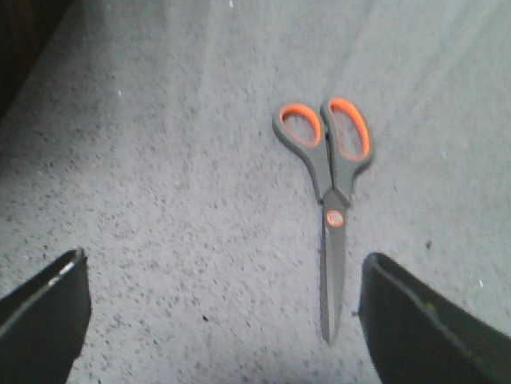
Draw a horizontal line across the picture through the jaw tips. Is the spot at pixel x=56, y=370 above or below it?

The spot at pixel x=56, y=370 appears below the jaw tips in the picture.

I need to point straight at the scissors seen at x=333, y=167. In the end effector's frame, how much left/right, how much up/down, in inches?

Move 3.0 in to the right and 1.7 in down.

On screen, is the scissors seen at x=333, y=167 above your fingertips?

Yes.

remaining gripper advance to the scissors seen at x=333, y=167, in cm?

19.5 cm more.

